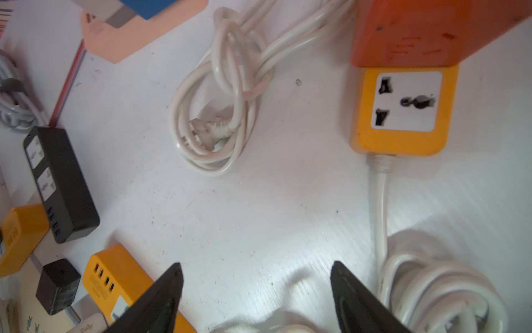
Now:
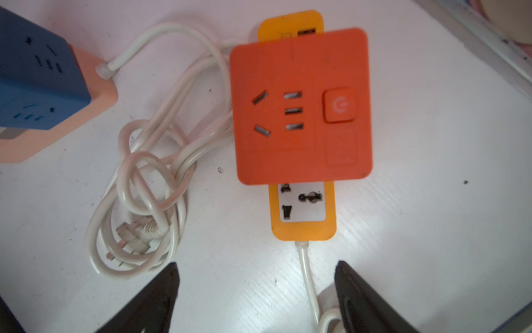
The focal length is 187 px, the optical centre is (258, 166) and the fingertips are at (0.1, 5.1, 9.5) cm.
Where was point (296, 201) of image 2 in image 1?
[397, 106]
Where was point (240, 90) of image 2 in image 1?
out of view
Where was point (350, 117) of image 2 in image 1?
out of view
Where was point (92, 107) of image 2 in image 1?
[184, 8]
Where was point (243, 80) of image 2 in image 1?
out of view
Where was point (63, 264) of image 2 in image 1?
[134, 158]
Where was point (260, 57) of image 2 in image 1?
out of view
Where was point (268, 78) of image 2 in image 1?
out of view
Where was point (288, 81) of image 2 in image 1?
out of view
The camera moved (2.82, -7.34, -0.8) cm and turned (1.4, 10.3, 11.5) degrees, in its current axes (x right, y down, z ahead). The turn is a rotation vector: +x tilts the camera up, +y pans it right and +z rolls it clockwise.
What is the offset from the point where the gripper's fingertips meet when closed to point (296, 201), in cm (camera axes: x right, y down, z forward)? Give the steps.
In image 1: (397, 106)
Lens distortion: small
With the camera's turn undone = (397, 106) rotated by (-1.4, -10.3, -11.5) degrees = (338, 96)
Parallax in y = 96 - 201 = -105 px
Pixels from centre = 96 - 166 = -70 px
Depth = (focal length * move down - pixels from centre * move ahead) / parallax = (187 * (-7.34) - (-70) * (-0.8)) / (-105) = (-1372.58 - 56) / (-105) = -1428.58 / (-105) = 13.6 cm
Right of the camera = (x - centre x) * depth / focal length = (296 - 258) * 13.6 / 187 = 2.8 cm
Down from the camera = (y - centre y) * depth / focal length = (201 - 166) * 13.6 / 187 = 2.5 cm
From the fingertips = (right, down, depth) - fingertips = (2.8, 2.5, 13.6) - (0.1, 5.1, 9.5) = (2.7, -2.6, 4.1) cm
Between the fingers? no
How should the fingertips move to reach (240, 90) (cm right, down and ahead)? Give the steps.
In image 1: out of view, so can't triangulate
Estimated depth: about 8.7 cm
Right of the camera: about -0.8 cm
Down from the camera: about -3.3 cm
From the fingertips = (right, down, depth) - fingertips = (-0.8, -3.3, 8.7) - (0.1, 5.1, 9.5) = (-0.9, -8.4, -0.8) cm
Between the fingers? no
